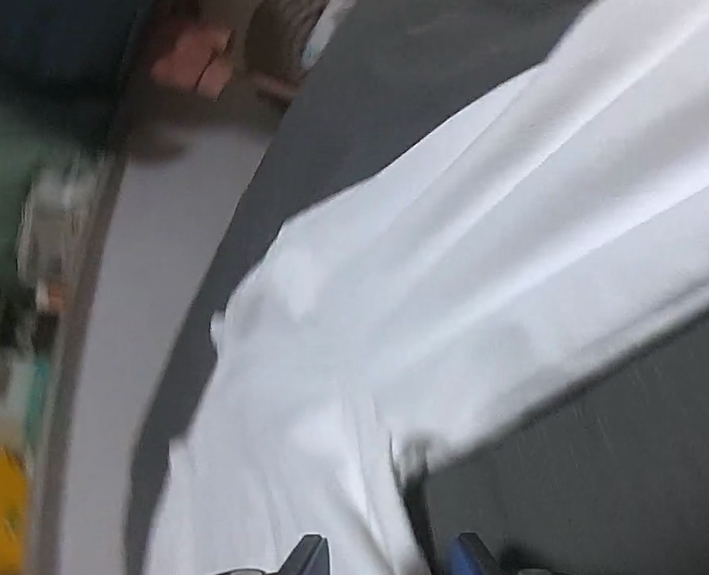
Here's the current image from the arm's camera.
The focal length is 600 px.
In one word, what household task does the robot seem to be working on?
Folding
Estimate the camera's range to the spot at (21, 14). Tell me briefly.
101.9 cm.
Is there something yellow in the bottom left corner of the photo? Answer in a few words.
Yes, there is.
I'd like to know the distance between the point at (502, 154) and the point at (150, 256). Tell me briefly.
It comes to 110.8 cm.
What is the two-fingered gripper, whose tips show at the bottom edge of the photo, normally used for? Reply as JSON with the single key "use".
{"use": "grasping and moving objects"}
